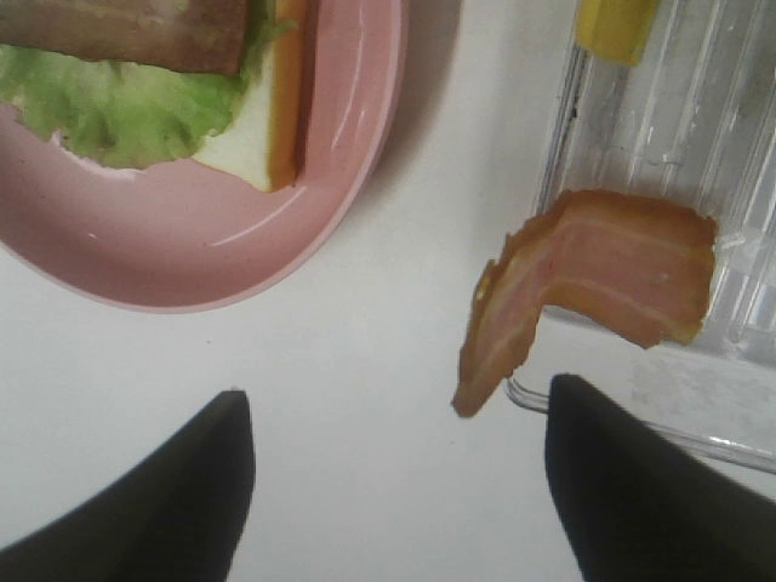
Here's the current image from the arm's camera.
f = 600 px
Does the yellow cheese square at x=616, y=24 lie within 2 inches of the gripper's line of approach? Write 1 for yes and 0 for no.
0

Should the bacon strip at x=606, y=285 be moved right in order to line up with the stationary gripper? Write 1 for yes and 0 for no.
0

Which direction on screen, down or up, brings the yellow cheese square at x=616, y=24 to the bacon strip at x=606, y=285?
down

